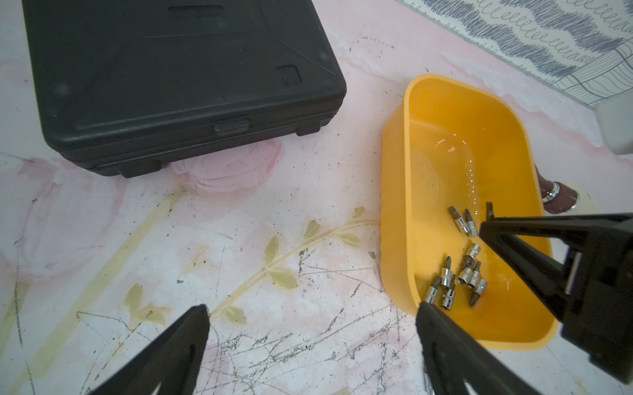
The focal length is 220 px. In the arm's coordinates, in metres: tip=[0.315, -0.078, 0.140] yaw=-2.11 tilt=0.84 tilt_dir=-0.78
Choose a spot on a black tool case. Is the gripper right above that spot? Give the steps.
Black tool case: pixel (165, 81)
Spot straight below the gripper: (279, 295)
Gap right in the picture ≈ -0.098 m
Gap up in the picture ≈ 0.144 m
Picture right, in the arm's axes = (cos(yaw), sin(yaw)) = (cos(-2.11), sin(-2.11)) = (-0.513, -0.858)
Picture up, in the arm's axes = (-sin(yaw), cos(yaw)) = (0.858, -0.513)
Move = gap right * picture right + gap up * picture up = -0.098 * (-0.513, -0.858) + 0.144 * (0.858, -0.513) = (0.174, 0.010) m
Goal = tip + move = (0.315, -0.078) + (0.174, 0.010) = (0.489, -0.068) m
Length of the move = sqrt(0.174^2 + 0.010^2) = 0.174 m
Lined up (within 0.02 m)? 0.174 >= 0.02, so no
